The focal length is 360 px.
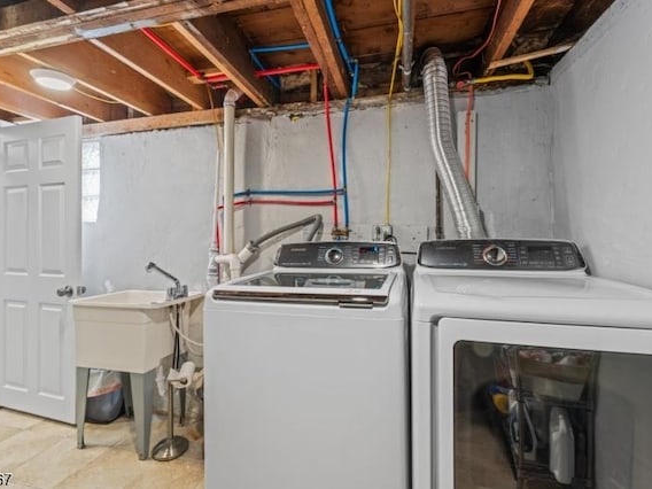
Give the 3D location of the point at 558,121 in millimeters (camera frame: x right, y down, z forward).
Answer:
(1166, -621, 1830)

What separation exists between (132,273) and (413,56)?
231 cm

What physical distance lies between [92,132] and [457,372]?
2.90m

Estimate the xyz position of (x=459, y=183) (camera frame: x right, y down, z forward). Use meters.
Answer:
(0.66, -0.30, 1.78)

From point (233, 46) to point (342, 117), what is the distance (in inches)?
28.3

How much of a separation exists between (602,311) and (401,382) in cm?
55

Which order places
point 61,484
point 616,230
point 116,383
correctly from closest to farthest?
point 616,230
point 61,484
point 116,383

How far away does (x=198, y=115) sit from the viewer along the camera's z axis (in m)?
2.37

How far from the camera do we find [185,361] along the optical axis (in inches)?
91.6

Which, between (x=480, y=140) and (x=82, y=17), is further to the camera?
(x=480, y=140)

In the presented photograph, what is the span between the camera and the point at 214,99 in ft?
7.83

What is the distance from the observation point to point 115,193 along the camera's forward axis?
2570mm

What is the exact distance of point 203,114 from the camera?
93.0 inches

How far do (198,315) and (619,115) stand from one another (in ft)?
7.67

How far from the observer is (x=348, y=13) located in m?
1.74

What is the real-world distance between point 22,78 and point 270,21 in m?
1.48

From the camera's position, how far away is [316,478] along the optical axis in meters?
1.14

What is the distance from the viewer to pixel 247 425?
1213mm

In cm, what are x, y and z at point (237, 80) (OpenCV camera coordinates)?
(-49, -90, 195)

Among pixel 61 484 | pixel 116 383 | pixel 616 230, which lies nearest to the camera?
pixel 616 230

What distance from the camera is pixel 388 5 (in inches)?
66.1

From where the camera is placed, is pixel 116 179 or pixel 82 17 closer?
pixel 82 17
